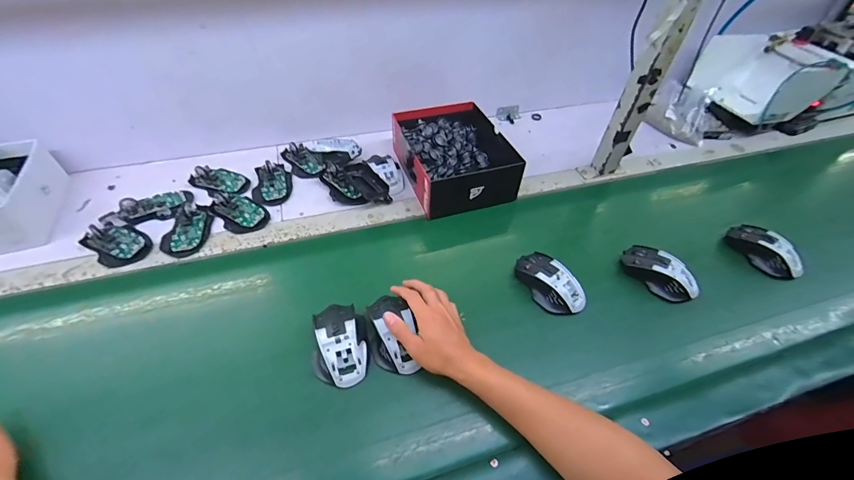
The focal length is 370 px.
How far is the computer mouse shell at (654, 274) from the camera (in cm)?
59.2
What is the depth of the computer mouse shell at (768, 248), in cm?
63.3
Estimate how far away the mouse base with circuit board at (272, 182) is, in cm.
72.5
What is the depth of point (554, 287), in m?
0.557
